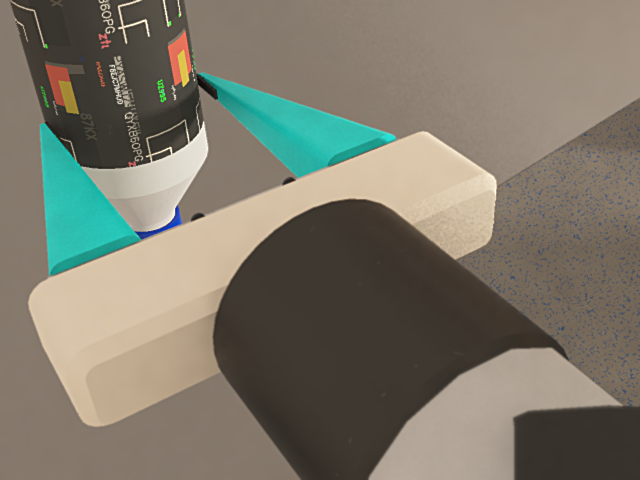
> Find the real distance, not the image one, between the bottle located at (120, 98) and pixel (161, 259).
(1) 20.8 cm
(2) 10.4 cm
(2) 10.4 cm
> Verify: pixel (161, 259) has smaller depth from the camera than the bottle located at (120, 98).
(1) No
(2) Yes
(2) Yes
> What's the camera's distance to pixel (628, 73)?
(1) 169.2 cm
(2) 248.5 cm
(1) 169.2 cm
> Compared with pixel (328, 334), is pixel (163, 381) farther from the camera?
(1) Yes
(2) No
(1) Yes
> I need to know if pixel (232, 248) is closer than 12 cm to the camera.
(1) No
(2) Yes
(1) No
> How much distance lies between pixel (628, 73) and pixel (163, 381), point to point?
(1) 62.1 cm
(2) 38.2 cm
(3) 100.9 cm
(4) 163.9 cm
(4) 163.9 cm
